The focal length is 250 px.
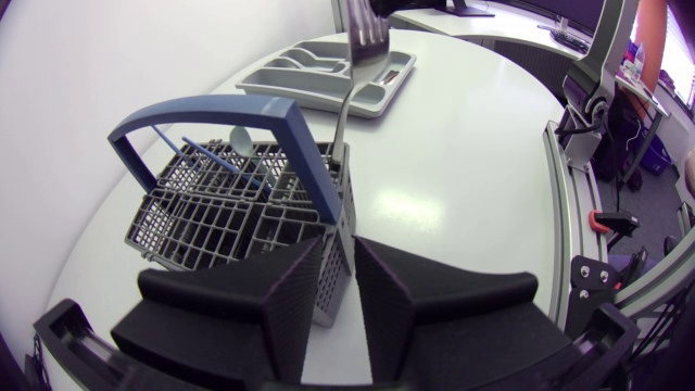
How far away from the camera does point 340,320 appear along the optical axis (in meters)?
0.225

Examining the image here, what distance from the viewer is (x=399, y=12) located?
3.411 feet

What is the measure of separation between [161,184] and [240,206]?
0.126 metres

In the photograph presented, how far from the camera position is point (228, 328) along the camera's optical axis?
0.113 ft

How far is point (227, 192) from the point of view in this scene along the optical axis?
7.91 inches

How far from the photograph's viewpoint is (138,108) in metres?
0.482

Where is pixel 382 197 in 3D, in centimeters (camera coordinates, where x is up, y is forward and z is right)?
(-2.6, 32.0, 6.0)

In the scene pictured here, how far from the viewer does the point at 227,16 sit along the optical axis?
633 mm

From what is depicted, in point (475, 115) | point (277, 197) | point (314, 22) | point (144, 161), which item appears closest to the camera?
point (277, 197)

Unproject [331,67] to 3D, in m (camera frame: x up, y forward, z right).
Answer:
(0.287, 0.602, -0.015)

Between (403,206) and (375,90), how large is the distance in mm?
255

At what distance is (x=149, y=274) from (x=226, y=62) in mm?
849

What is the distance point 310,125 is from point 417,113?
20.2 cm

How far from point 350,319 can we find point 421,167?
228 millimetres

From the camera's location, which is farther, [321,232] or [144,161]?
[144,161]

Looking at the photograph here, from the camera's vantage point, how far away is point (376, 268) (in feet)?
0.219

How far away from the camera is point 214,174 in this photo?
222mm

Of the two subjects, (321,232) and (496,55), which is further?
(496,55)

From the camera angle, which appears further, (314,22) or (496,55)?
(314,22)

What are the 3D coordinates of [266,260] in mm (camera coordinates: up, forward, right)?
(-25, 68, -21)

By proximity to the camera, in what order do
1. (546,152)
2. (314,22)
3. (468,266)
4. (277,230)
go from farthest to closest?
(314,22), (546,152), (468,266), (277,230)

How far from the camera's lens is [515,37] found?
74.9 cm

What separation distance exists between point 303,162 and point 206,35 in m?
0.750
